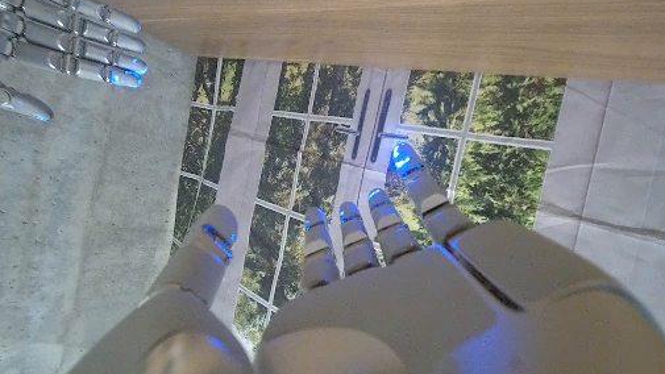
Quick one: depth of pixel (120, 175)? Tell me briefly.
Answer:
Approximately 33.5 inches.
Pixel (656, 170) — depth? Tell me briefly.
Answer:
Approximately 12.4 inches.
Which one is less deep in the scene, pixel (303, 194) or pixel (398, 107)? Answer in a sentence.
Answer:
Pixel (398, 107) is the nearer one.
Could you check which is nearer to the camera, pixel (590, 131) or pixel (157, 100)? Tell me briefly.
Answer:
Pixel (590, 131).
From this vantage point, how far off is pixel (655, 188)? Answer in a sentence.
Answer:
I'd estimate 12.4 inches.
